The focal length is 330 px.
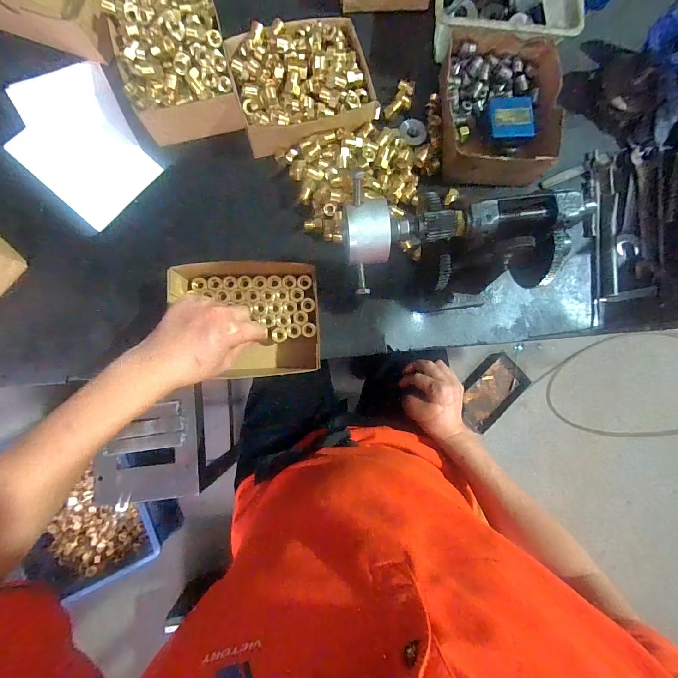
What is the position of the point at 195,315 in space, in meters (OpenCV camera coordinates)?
(-0.133, -0.021, 0.308)

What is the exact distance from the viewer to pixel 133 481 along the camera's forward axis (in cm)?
59.4

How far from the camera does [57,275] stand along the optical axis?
396mm

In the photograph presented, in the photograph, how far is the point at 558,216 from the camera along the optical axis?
25.6cm

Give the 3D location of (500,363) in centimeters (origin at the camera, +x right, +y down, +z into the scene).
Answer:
(49.3, 7.5, 102.0)

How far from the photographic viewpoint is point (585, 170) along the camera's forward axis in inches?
17.35

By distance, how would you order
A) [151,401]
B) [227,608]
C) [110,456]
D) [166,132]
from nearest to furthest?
[227,608], [151,401], [166,132], [110,456]

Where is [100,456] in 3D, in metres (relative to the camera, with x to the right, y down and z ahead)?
(-0.420, 0.207, 0.591)

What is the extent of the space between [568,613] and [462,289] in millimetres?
311

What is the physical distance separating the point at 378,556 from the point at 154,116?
49.1 cm

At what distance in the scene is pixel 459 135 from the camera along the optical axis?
1.397 ft

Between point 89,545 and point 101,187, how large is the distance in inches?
35.10

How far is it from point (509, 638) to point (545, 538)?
24.4 cm

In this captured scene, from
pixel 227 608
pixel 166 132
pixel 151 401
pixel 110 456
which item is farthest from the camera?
pixel 110 456

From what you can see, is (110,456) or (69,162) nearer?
(69,162)

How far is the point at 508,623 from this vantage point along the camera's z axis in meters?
0.191

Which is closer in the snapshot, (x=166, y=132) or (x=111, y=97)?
(x=166, y=132)

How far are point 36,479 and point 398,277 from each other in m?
0.382

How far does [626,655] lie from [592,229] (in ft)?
1.435

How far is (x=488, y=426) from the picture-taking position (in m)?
1.010

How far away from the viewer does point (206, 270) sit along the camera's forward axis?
374 millimetres

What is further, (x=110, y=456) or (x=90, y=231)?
(x=110, y=456)

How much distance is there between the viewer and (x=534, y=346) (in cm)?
102.6
